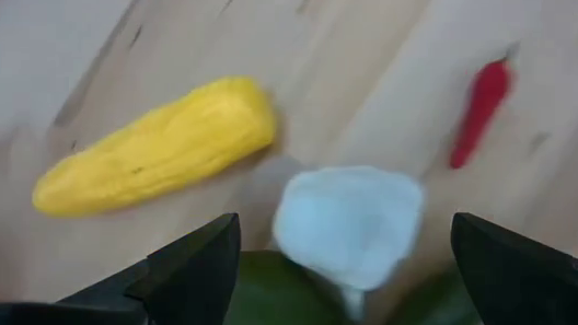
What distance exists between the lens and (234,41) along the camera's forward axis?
186 millimetres

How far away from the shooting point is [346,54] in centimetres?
17.8

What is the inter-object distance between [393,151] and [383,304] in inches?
2.96

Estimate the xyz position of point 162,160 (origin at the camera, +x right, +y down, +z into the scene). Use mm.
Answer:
(-53, -1, 152)

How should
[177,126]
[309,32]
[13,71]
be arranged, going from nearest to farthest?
1. [177,126]
2. [309,32]
3. [13,71]

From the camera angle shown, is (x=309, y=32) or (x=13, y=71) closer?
(x=309, y=32)

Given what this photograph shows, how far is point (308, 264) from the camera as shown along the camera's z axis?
133 millimetres

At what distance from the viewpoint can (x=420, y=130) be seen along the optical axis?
0.171 m

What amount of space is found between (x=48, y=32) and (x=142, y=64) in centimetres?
5.7

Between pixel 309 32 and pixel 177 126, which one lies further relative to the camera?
pixel 309 32

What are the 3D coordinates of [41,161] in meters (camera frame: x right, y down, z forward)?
(-0.132, 0.000, 0.198)

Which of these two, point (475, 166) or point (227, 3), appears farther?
point (227, 3)

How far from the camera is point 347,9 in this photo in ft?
0.586

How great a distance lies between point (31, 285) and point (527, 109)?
0.885 feet

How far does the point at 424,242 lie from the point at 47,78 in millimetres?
215

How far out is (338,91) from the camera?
17.7 cm

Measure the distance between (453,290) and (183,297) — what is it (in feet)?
0.379

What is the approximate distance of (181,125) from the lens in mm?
150

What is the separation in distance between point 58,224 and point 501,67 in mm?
238

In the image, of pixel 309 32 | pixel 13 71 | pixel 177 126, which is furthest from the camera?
pixel 13 71

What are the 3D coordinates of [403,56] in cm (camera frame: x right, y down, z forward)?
(5.7, -5.3, 17.4)

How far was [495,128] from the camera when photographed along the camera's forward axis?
6.52 inches

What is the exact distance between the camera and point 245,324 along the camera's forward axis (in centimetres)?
13.7
